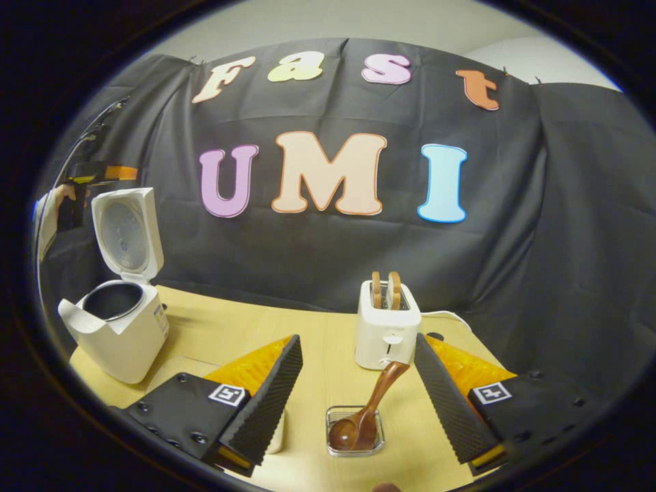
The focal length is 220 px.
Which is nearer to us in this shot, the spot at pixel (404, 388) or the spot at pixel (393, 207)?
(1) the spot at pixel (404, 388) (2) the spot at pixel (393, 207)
(1)
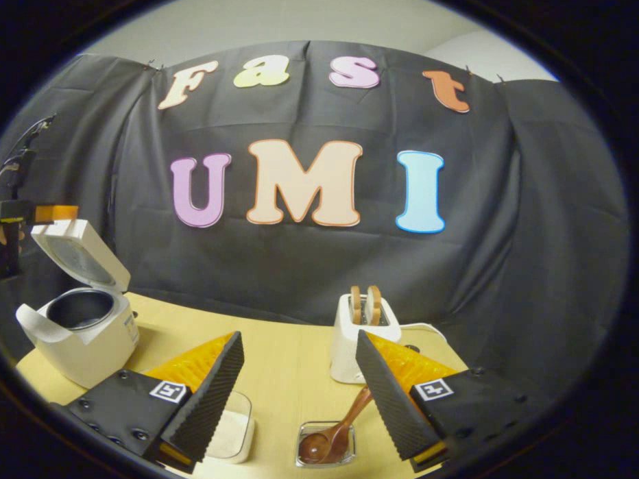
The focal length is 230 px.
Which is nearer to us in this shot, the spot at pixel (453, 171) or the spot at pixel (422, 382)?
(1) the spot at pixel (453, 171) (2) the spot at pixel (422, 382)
(2)
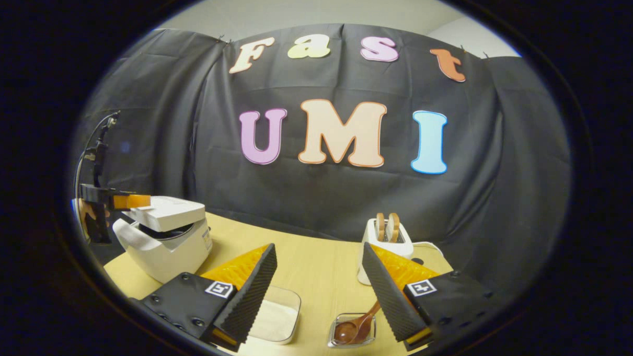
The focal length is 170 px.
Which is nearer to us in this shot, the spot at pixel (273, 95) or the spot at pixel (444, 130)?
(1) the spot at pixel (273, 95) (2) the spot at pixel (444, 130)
(2)
